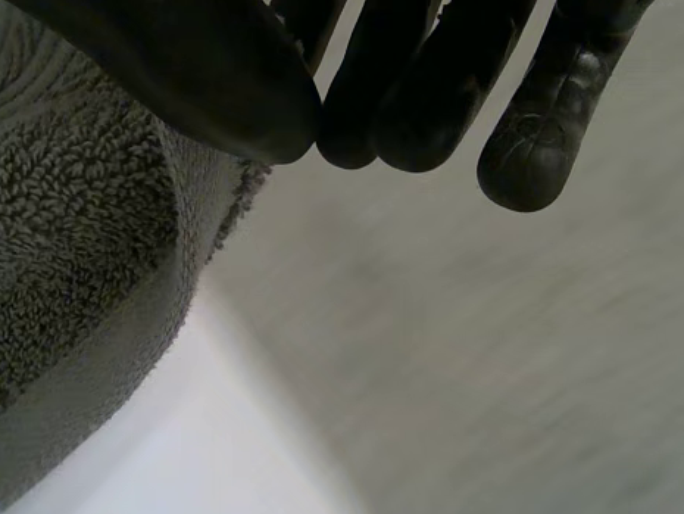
How far away from the viewer does the surface at column 439, row 177 sit? -> 53cm
The surface at column 381, row 286 is how far from the camera? -> 57cm
Of the surface at column 637, row 102 and the surface at column 459, row 388, which has the smaller depth? -> the surface at column 637, row 102
Work out how far the surface at column 561, row 402 is from the camera's viewpoint. -> 56cm
